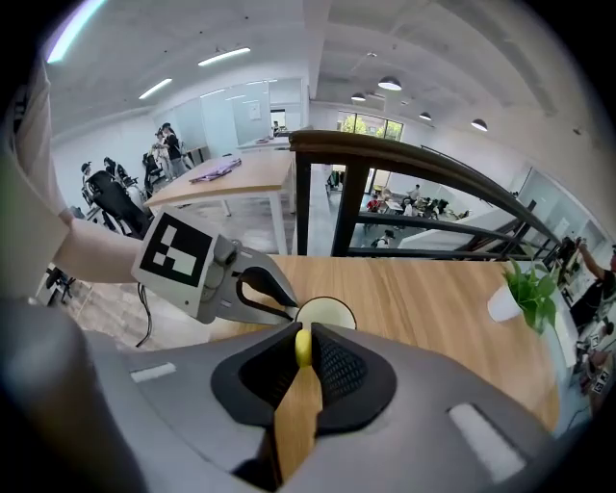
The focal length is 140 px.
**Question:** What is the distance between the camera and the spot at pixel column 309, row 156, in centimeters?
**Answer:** It's 32.4 centimeters away.

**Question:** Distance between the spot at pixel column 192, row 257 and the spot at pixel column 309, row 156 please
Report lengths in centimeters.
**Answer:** Approximately 33.8 centimeters.

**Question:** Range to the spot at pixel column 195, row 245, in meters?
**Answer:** About 0.116 meters.

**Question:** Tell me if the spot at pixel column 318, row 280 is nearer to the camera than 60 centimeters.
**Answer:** yes

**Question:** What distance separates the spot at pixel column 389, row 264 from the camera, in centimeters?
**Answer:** The depth is 36.1 centimeters.

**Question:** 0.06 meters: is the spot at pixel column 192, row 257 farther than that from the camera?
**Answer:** yes

